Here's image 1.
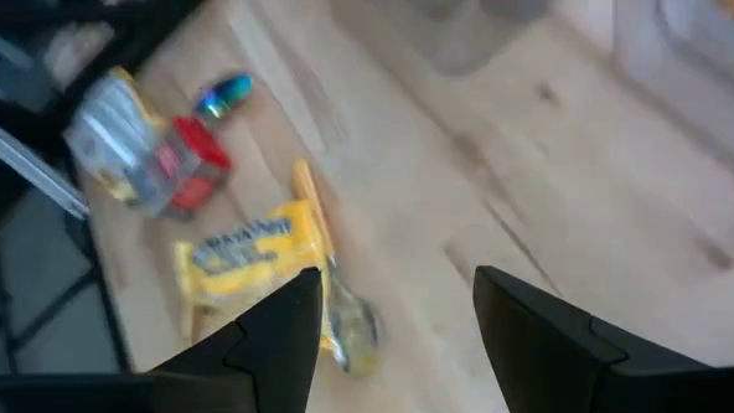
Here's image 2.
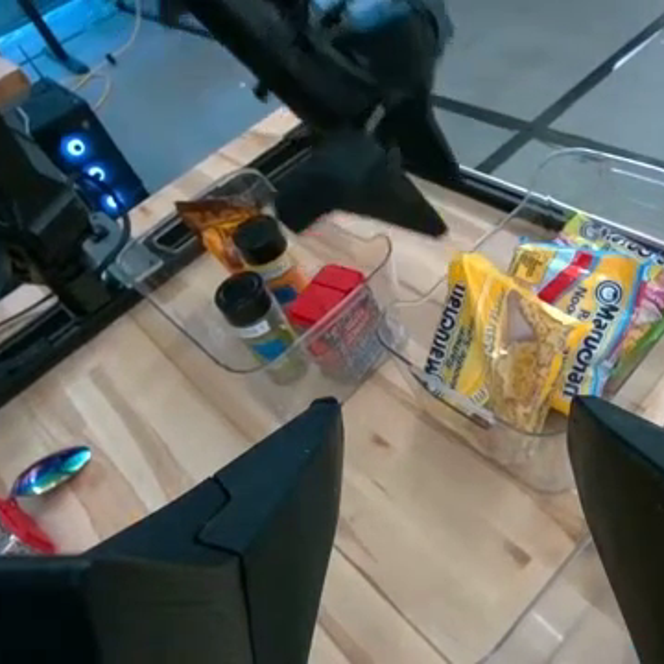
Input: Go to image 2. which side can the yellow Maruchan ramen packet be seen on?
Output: Right.
